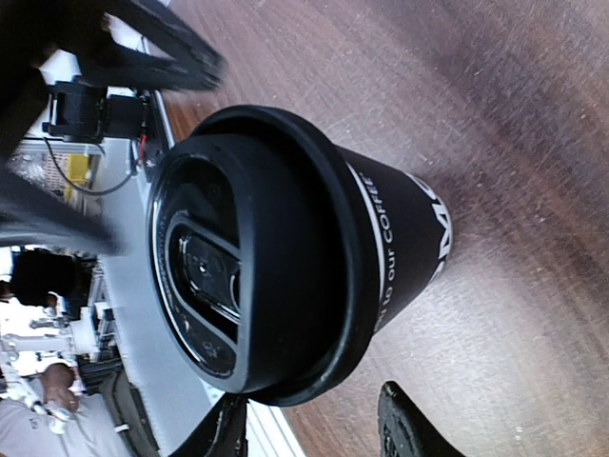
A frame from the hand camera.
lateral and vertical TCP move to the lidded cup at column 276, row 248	Left 8 mm; up 59 mm.
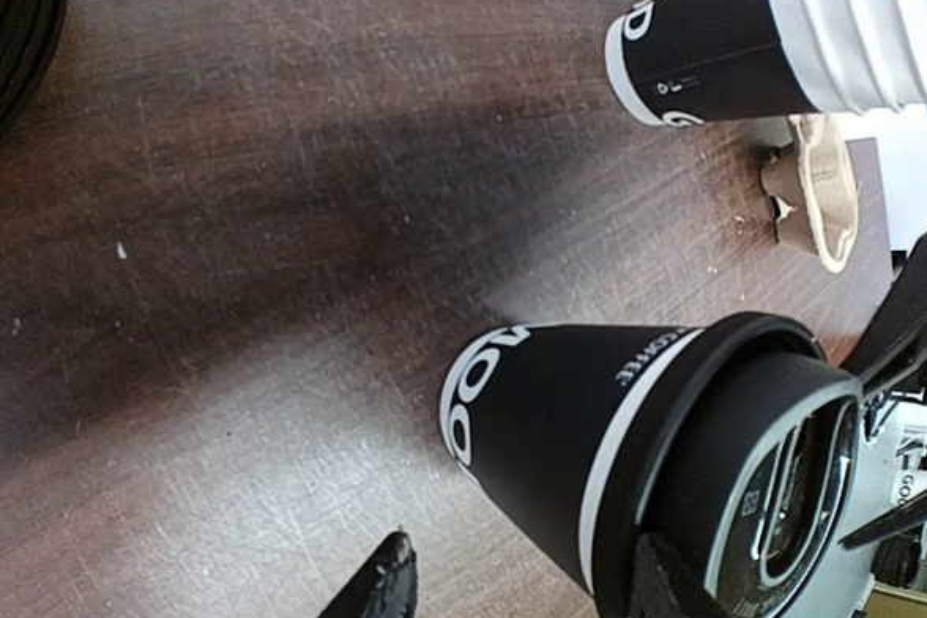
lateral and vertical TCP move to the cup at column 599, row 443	Right 15 mm; up 14 mm.
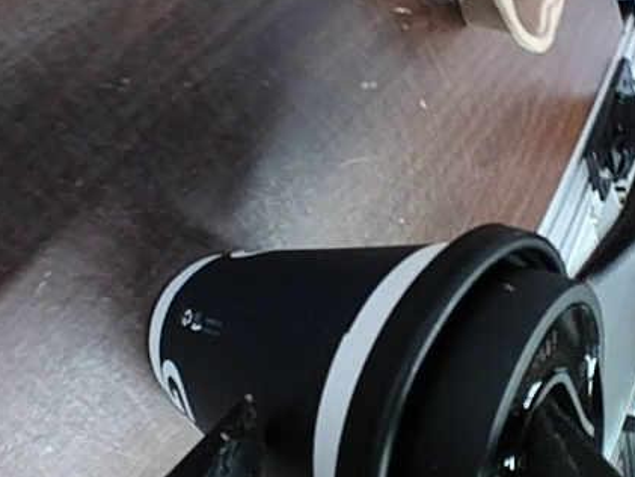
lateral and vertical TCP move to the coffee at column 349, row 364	Left 8 mm; up 20 mm.
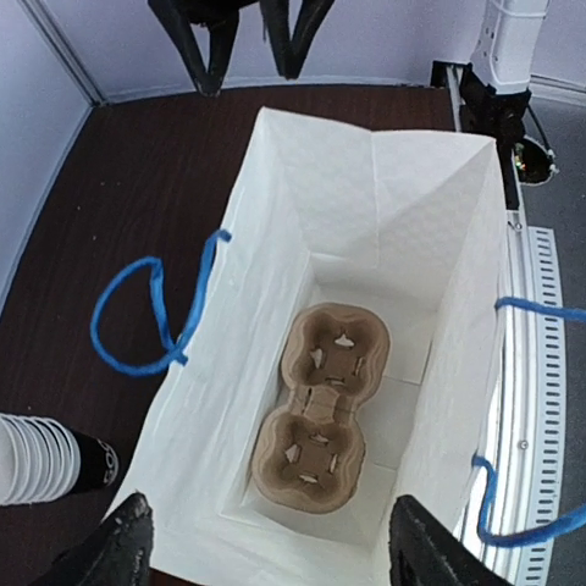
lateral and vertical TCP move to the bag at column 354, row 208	Right 66 mm; up 26 mm.
